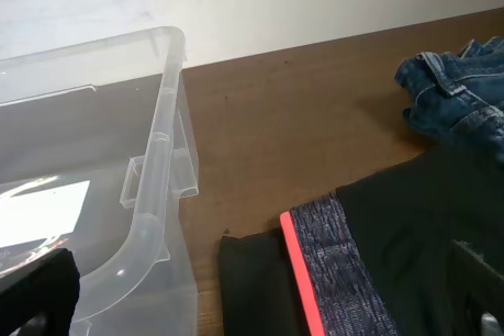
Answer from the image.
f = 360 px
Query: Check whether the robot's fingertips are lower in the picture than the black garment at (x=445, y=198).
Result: yes
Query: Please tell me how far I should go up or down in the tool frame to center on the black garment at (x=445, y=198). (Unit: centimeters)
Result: 6 cm down
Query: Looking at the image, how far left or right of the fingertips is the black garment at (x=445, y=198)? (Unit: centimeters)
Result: 13 cm right
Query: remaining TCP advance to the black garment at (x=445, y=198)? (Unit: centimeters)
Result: 13 cm
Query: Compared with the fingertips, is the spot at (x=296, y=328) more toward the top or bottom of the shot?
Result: bottom
